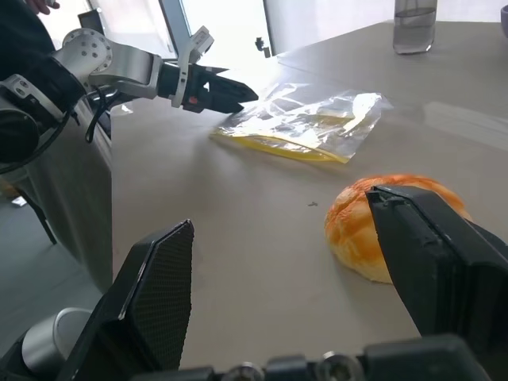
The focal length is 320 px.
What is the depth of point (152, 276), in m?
0.07
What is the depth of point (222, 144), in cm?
41.5
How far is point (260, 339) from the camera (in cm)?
19.0
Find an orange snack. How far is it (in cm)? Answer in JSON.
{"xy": [354, 230], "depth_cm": 21.0}
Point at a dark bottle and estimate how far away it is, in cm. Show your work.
Pixel: (414, 26)
Edge pixels: (394, 26), (434, 28)
Size in the image = √((434 − 394)² + (28 − 26)²) = 40 px
True size ≈ 6.5 cm
Depth = focal length × true size / size in the image = 320 × 6.5 / 40 = 52.0 cm
